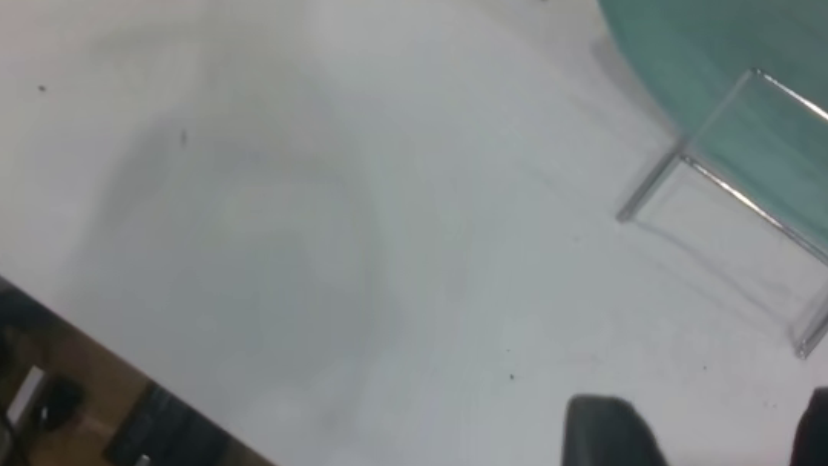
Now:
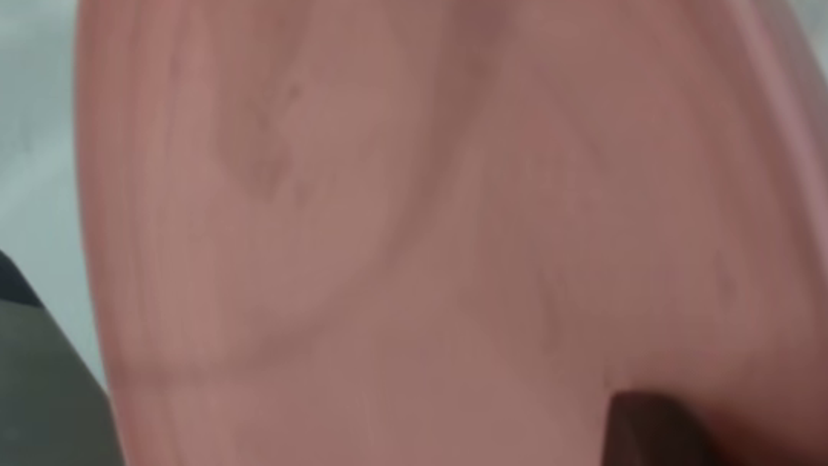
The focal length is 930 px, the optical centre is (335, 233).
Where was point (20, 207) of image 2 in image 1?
out of view
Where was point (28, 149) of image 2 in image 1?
out of view
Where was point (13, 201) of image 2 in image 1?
out of view
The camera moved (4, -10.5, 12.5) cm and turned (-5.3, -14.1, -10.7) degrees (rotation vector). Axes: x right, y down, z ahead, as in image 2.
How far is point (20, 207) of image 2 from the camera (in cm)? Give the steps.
In image 1: out of view, so can't triangulate
Depth ≈ 39.3 cm
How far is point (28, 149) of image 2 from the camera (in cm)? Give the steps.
In image 1: out of view, so can't triangulate
Depth ≈ 39.8 cm
